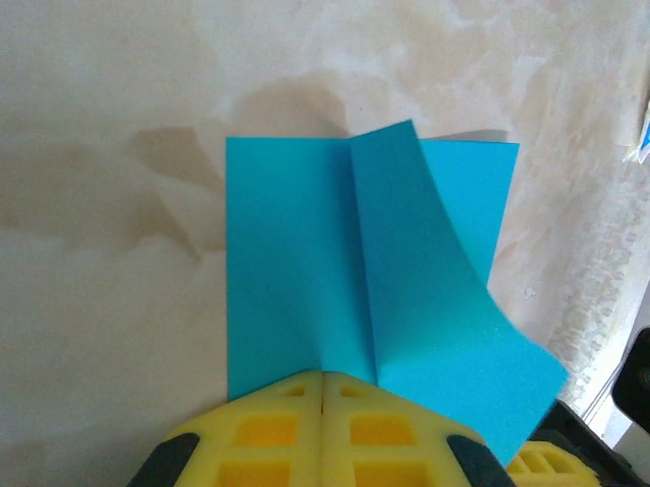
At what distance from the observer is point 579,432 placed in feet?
0.592

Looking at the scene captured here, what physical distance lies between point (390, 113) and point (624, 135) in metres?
0.206

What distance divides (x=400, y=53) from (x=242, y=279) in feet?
0.183

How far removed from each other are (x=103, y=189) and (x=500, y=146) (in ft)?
0.358

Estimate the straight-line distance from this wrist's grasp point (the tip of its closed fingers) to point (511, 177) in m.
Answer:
0.092

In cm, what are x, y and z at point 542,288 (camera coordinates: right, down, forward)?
(11.1, 2.1, 19.6)

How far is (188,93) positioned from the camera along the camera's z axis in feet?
0.182

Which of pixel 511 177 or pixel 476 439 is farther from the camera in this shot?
pixel 511 177

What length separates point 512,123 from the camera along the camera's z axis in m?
0.124

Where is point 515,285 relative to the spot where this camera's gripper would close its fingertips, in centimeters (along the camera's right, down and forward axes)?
(8.2, -1.8, 7.4)

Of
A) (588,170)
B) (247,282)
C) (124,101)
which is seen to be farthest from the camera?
(588,170)

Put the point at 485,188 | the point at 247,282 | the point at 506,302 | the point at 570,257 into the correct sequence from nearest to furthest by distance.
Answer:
the point at 247,282 < the point at 485,188 < the point at 506,302 < the point at 570,257

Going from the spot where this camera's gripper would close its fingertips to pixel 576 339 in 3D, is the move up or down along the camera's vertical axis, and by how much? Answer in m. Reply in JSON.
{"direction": "down", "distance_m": 0.033}

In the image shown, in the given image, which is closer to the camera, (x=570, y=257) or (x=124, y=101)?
(x=124, y=101)

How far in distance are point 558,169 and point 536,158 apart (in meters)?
0.027

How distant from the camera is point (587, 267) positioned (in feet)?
0.819

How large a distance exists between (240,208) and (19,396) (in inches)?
1.56

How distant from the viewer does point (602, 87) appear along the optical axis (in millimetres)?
172

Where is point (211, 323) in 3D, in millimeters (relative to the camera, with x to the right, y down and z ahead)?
(-18, 13, 69)

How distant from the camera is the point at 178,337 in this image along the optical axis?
65 millimetres

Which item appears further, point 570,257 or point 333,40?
point 570,257

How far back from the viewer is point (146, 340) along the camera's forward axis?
0.062 m

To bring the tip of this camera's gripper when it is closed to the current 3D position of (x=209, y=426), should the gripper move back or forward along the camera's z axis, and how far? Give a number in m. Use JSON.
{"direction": "back", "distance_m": 0.027}

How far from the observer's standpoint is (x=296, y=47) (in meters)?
0.065

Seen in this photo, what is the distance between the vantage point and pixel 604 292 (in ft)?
1.034

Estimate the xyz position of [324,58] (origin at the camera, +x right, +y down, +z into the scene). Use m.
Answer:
(0.001, -0.033, 0.069)

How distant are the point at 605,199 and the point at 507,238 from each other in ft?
0.428
